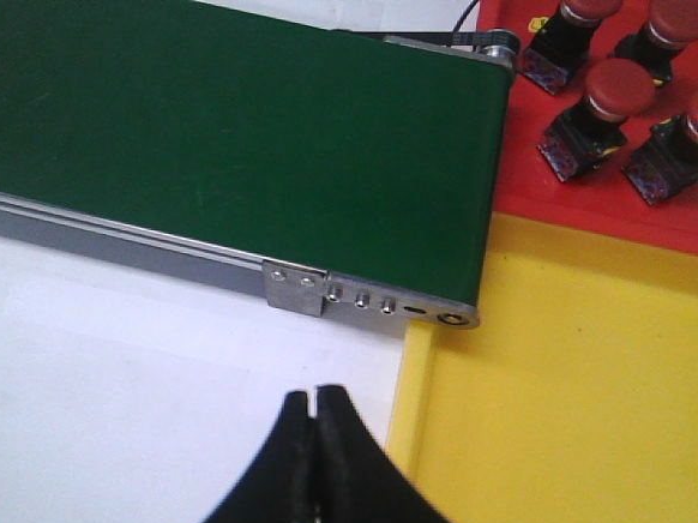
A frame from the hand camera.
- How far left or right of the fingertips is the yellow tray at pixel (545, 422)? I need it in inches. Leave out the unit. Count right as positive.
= 5.1
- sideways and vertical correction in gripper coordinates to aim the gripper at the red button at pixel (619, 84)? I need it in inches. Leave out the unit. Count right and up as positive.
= (6.6, 2.1)
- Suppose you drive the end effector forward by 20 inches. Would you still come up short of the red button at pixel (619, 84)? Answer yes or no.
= no
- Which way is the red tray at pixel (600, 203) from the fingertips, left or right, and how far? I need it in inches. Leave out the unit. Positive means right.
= 7.3
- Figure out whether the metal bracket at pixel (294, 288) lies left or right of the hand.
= left
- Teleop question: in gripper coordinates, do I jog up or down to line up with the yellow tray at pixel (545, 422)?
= down
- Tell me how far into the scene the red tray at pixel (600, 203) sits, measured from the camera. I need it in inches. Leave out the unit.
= 15.4
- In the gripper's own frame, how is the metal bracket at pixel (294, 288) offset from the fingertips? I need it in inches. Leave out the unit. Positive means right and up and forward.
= (-0.5, -1.9, 7.8)
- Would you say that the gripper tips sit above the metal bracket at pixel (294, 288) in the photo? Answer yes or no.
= no
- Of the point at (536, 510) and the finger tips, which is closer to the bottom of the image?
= the point at (536, 510)
